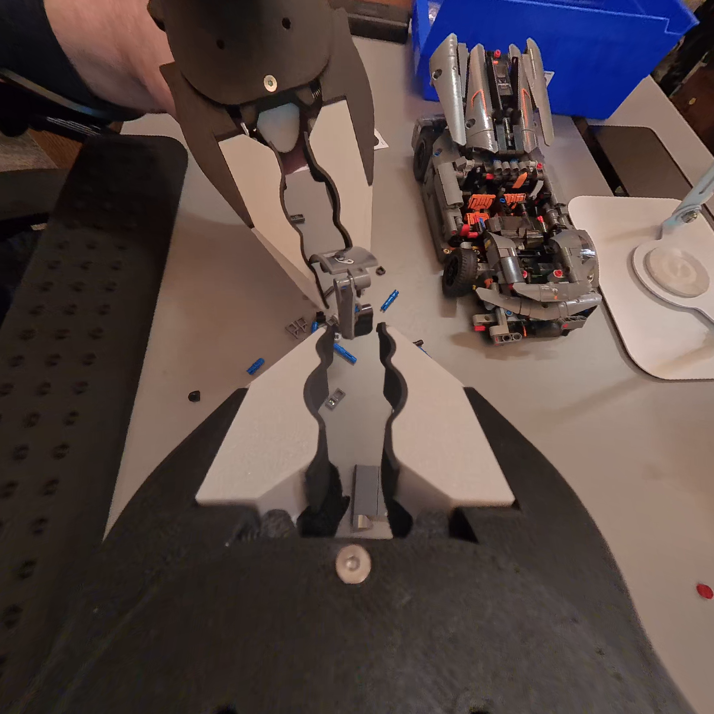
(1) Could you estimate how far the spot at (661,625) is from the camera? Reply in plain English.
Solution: 197 millimetres.
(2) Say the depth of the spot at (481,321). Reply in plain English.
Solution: About 268 millimetres from the camera.
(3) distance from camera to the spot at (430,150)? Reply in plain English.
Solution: The spot at (430,150) sits about 314 millimetres away.
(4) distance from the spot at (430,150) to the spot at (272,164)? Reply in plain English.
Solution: That's roughly 231 millimetres.
